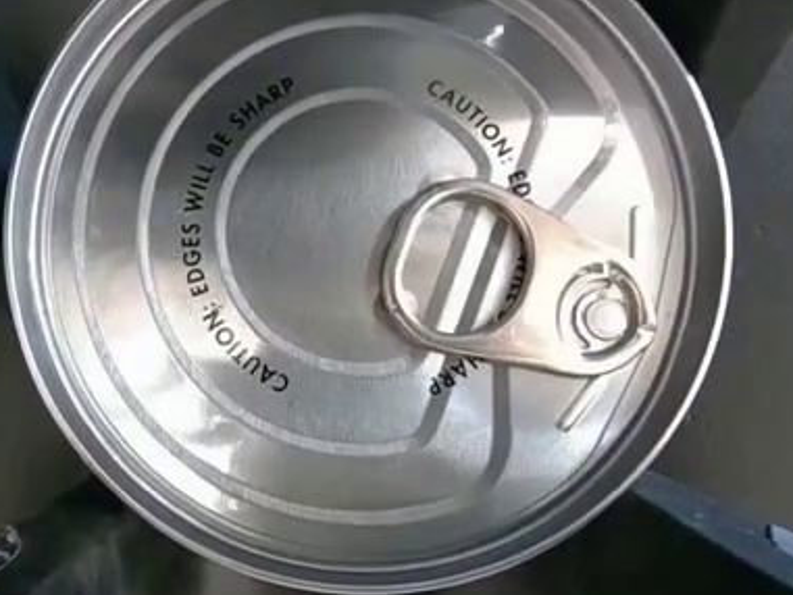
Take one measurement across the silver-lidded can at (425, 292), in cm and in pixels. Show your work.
Physical size ~ 8.4 cm
Endpoints: (11, 292), (725, 292)
Size in pixels = 725 - 11 = 714 px
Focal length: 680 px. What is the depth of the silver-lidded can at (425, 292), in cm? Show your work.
Distance = focal length * physical size / size in pixels = 680 * 8.4 / 714 = 8.0 cm
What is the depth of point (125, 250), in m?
0.084
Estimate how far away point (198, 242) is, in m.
0.085
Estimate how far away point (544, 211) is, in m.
0.081
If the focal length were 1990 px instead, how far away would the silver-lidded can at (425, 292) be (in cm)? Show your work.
Distance = focal length * physical size / size in pixels = 1990 * 8.4 / 714 = 23.4 cm
